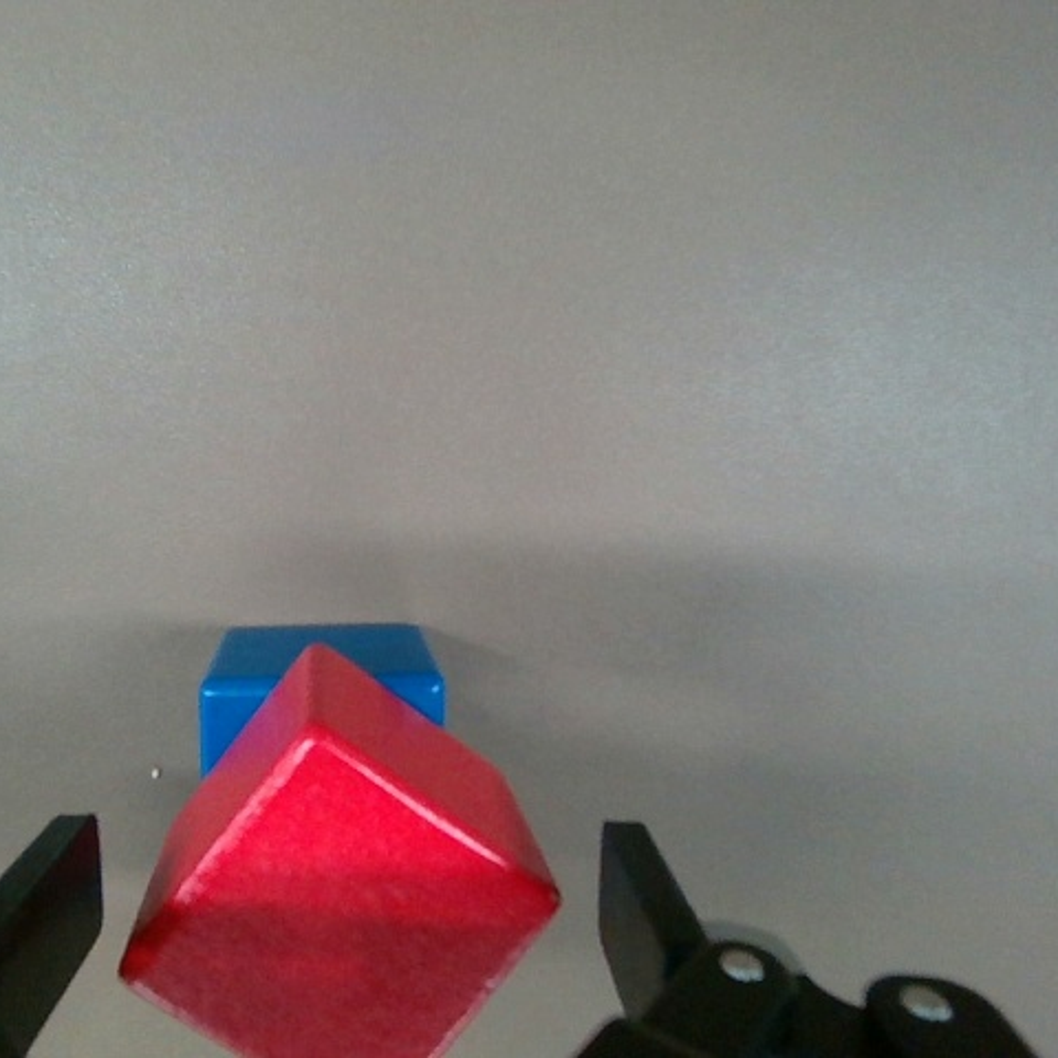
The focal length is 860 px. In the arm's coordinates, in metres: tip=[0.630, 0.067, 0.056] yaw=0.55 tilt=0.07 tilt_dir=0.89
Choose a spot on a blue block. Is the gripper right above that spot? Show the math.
Blue block: at (250, 662)
Going straight down, the gripper lands at: (359, 842)
Gap right in the picture ≈ -0.023 m
Gap up in the picture ≈ 0.030 m
Picture right, in the arm's axes = (cos(yaw), sin(yaw)) = (cos(0.55), sin(0.55)) = (0.853, 0.523)
Picture up, in the arm's axes = (-sin(yaw), cos(yaw)) = (-0.523, 0.853)
Move = gap right · picture right + gap up · picture up = -0.023 · (0.853, 0.523) + 0.030 · (-0.523, 0.853) = (-0.035, 0.014) m
Goal = tip + move = (0.630, 0.067) + (-0.035, 0.014) = (0.595, 0.081) m
Distance to move = √((-0.035)² + 0.014²) = 0.038 m
Lined up (within 0.02 m)? 0.038 ≥ 0.02, so no
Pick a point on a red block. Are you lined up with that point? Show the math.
Red block: at (353, 887)
Going straight down, the gripper lands at: (359, 842)
Gap right in the picture ≈ -0.001 m
Gap up in the picture ≈ 0.012 m (as if seen from straight overhead; perspective puts the point's pixel below the landing spot)
Picture right, in the arm's axes = (cos(yaw), sin(yaw)) = (cos(0.55), sin(0.55)) = (0.853, 0.523)
Picture up, in the arm's axes = (-sin(yaw), cos(yaw)) = (-0.523, 0.853)
Move = gap right · picture right + gap up · picture up = -0.001 · (0.853, 0.523) + 0.012 · (-0.523, 0.853) = (-0.007, 0.010) m
Goal = tip + move = (0.630, 0.067) + (-0.007, 0.010) = (0.623, 0.077) m
Distance to move = √((-0.007)² + 0.010²) = 0.012 m
Lined up (within 0.02 m)? 0.012 < 0.02, so yes
